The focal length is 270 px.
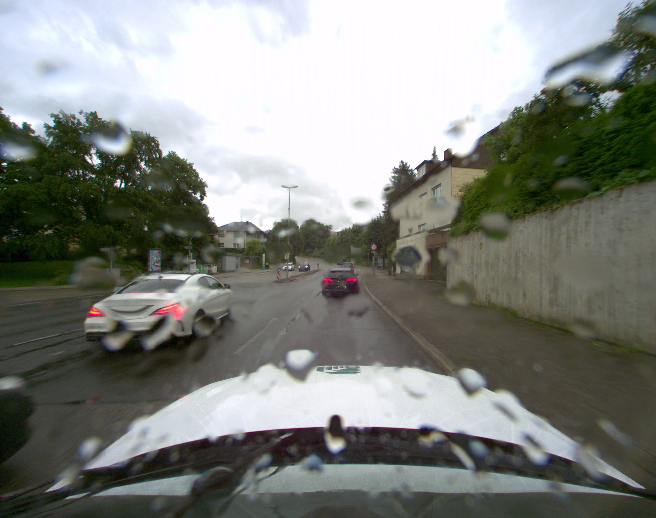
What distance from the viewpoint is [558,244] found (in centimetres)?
574

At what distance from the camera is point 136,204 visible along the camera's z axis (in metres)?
29.0

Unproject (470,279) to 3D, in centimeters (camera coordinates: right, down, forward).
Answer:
(530, 78, 971)

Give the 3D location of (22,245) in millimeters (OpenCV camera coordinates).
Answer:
(-28183, -1216, 25383)

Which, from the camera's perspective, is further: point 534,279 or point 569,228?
point 534,279

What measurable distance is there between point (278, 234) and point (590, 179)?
2907 inches

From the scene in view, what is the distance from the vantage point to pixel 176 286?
5050 mm

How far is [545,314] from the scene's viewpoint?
237 inches

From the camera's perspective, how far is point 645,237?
405cm

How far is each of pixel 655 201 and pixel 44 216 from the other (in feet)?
121

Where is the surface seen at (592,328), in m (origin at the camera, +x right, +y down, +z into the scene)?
(5.00, 1.30, 4.86)

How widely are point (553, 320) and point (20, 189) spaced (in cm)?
3579

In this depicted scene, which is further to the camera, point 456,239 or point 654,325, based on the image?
point 456,239

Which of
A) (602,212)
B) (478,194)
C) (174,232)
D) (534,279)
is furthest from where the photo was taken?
(174,232)

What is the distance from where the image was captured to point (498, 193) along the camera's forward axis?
908 centimetres

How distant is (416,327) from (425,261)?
48.0ft

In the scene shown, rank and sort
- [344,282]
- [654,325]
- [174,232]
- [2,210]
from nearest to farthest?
[654,325] → [344,282] → [2,210] → [174,232]

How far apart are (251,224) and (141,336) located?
7546 cm

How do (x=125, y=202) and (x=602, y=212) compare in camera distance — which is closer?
(x=602, y=212)

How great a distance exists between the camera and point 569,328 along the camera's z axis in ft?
17.6

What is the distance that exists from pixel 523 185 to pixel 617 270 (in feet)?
13.0

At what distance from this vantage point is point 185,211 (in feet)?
120

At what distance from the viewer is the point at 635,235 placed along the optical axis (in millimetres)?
4186
